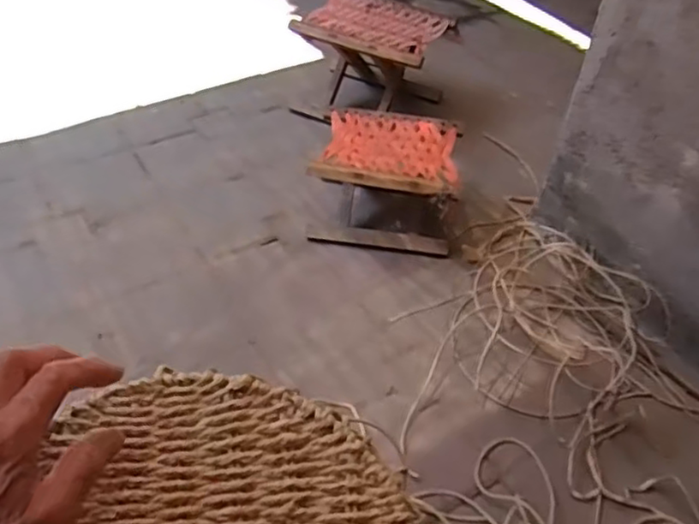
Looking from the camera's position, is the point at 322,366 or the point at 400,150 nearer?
the point at 322,366

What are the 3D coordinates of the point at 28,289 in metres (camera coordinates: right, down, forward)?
(-0.568, 0.049, 1.176)

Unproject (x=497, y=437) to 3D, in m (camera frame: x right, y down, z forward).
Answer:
(0.235, 0.279, 1.037)

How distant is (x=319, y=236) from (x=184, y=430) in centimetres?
94.3

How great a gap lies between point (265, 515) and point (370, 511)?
61 mm

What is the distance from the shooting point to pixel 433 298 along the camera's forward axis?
4.074 ft

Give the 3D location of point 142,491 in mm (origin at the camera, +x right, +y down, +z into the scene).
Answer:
(-121, 134, 389)

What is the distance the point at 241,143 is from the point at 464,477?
3.046ft

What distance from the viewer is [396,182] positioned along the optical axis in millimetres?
1198

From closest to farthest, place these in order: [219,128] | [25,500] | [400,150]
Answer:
[25,500] < [400,150] < [219,128]

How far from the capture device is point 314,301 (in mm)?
1214

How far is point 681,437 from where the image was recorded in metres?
1.092

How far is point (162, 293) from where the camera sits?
1.207m

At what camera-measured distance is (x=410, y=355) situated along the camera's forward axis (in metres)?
1.141

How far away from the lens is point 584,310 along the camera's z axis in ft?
4.097

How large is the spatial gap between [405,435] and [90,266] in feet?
2.171

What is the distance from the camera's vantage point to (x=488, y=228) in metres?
1.389

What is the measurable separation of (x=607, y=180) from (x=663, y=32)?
286 mm

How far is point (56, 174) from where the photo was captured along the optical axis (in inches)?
55.54

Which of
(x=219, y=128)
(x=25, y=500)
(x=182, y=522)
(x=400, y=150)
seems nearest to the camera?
(x=25, y=500)

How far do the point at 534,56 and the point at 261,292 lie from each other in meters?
1.325

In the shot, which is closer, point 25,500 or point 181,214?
point 25,500
